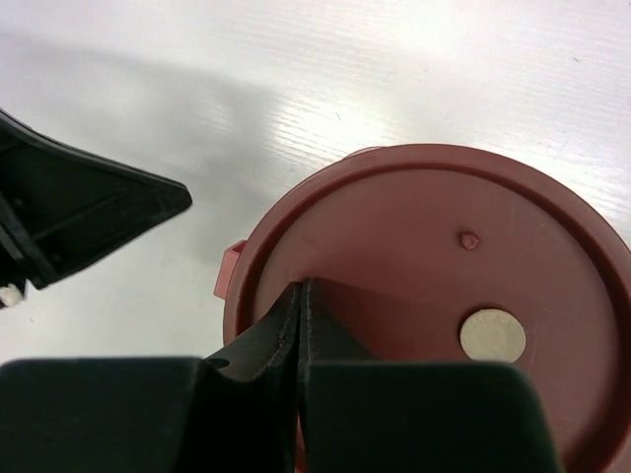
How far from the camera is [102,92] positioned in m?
0.329

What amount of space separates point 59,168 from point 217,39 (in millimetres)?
177

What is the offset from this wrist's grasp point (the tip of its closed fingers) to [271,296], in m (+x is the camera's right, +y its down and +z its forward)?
(-0.012, 0.003, 0.001)

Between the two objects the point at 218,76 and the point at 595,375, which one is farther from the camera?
the point at 218,76

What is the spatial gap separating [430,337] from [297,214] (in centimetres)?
6.4

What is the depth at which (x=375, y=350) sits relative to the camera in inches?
5.55

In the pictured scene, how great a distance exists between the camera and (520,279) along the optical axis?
12.4 centimetres

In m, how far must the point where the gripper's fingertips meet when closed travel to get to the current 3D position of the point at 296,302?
0.030

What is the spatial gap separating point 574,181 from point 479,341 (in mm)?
192

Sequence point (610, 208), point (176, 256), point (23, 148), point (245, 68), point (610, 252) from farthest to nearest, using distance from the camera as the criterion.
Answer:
point (176, 256)
point (245, 68)
point (610, 208)
point (23, 148)
point (610, 252)

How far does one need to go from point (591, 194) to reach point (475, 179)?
189mm

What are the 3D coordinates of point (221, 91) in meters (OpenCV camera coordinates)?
(-0.075, -0.116, 0.304)

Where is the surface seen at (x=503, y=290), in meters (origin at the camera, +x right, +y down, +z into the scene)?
(0.060, 0.016, 0.126)

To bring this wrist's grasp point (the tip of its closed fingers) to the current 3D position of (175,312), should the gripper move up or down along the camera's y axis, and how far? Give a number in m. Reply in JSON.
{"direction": "down", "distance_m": 0.047}

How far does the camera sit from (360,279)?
0.140m

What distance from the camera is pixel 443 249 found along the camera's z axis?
130 mm

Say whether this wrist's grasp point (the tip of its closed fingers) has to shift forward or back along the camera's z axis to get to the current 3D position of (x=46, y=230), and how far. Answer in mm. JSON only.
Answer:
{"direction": "forward", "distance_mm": 28}

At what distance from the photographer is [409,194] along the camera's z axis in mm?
131

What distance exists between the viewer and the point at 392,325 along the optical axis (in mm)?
138

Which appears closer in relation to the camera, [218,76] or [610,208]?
[610,208]

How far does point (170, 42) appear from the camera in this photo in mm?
307

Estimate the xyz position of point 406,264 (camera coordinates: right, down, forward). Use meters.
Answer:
(0.031, 0.009, 0.135)

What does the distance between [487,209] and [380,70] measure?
18.7 cm

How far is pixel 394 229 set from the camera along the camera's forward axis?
13.4 cm

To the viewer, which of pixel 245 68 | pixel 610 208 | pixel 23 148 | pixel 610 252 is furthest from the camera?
pixel 245 68

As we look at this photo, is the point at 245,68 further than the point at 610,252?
Yes

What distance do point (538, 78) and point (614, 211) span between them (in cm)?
10.2
